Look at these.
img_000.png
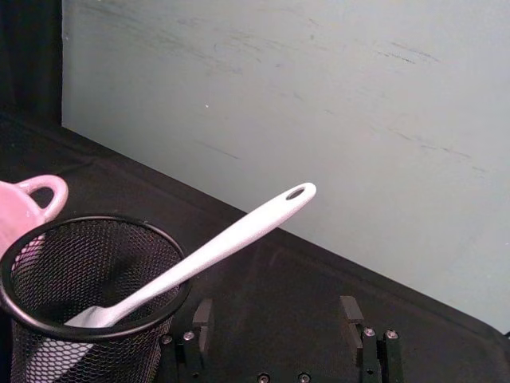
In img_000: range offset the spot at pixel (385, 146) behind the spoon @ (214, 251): 485 millimeters
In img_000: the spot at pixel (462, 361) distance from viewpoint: 331 millimeters
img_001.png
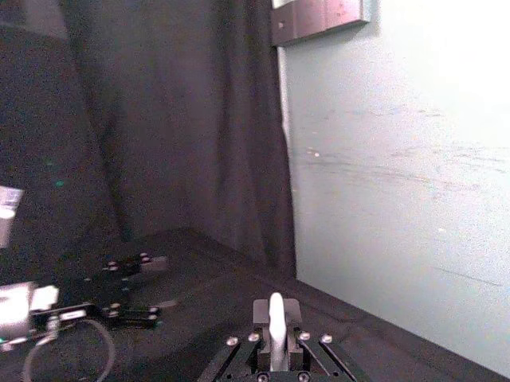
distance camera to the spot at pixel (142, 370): 401 millimeters
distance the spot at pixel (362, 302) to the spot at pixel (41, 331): 747 millimeters
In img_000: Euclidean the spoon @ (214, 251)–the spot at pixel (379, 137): 575 millimeters
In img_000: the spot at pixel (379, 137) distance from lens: 645 millimeters
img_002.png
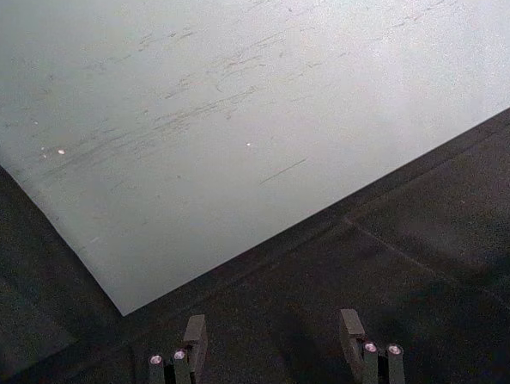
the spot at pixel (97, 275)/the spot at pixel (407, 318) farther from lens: the spot at pixel (97, 275)
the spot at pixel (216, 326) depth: 341 millimeters
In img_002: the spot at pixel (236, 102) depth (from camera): 677 millimeters
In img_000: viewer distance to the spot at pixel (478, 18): 531 millimeters
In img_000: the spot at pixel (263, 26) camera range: 634 millimeters
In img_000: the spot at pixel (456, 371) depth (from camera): 318 millimeters
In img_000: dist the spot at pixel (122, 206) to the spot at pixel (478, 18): 642 millimeters
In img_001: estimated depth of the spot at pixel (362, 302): 852 millimeters
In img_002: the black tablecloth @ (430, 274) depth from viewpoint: 306 millimeters
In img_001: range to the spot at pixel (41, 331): 355 millimeters
